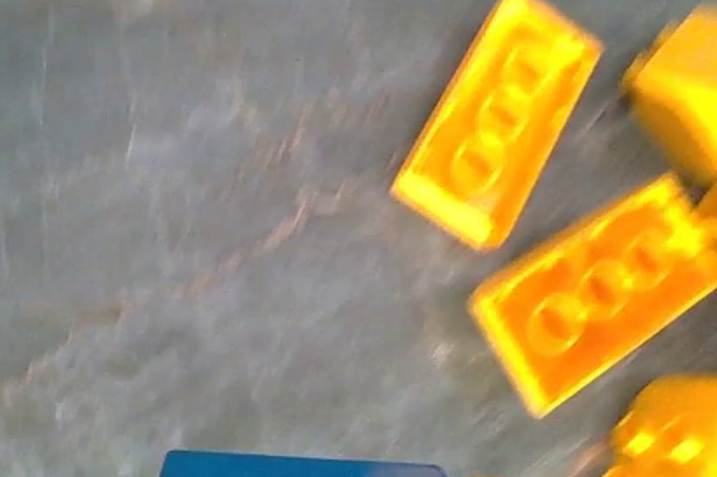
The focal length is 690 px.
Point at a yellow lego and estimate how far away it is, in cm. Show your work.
Position in the image: (484, 144)
Endpoints: (441, 225), (560, 16)
Size in pixels = sqrt((560 - 441)**2 + (225 - 16)**2) = 241 px
True size ~ 6.8 cm
Depth = focal length * true size / size in pixels = 690 * 6.8 / 241 = 19.5 cm
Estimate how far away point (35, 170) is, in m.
0.168
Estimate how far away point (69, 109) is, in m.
0.171
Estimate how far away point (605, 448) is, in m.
0.191
